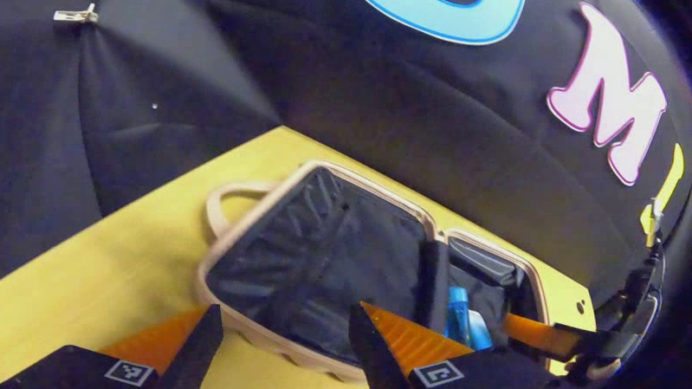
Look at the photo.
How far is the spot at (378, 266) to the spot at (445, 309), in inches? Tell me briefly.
The spot at (378, 266) and the spot at (445, 309) sit about 4.1 inches from each other.
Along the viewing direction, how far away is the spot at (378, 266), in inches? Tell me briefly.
Seen from the camera, the spot at (378, 266) lies at a depth of 12.8 inches.
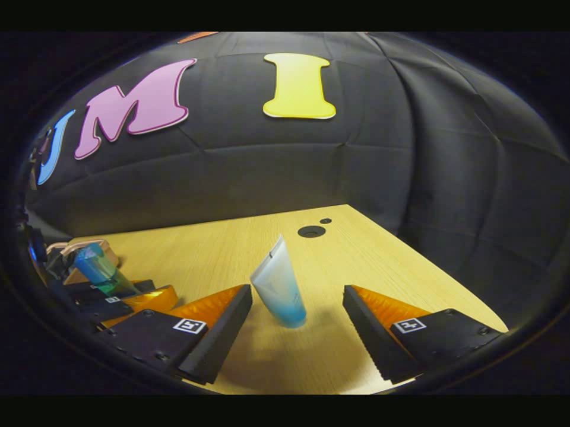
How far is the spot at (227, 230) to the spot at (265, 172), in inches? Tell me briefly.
The spot at (227, 230) and the spot at (265, 172) sit about 6.8 inches from each other.
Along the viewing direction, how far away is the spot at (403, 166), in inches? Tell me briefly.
Seen from the camera, the spot at (403, 166) lies at a depth of 18.0 inches.
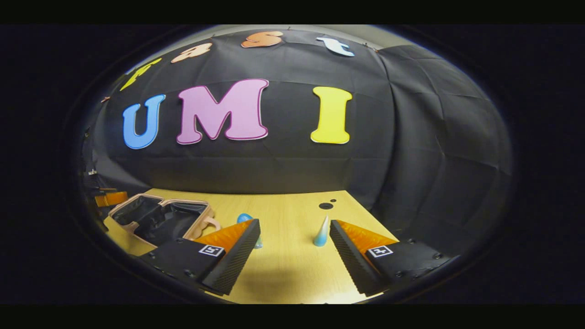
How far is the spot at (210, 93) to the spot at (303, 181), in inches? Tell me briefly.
The spot at (210, 93) and the spot at (303, 181) sit about 22.2 inches from each other.
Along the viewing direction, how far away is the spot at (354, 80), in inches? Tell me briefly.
Seen from the camera, the spot at (354, 80) lies at a depth of 14.7 inches.
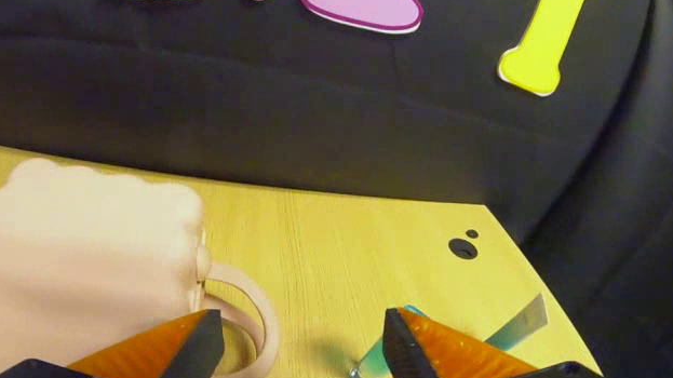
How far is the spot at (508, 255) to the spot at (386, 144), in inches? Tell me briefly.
The spot at (508, 255) and the spot at (386, 144) sit about 13.5 inches from each other.
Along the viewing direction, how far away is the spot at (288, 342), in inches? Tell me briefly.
Seen from the camera, the spot at (288, 342) lies at a depth of 14.2 inches.
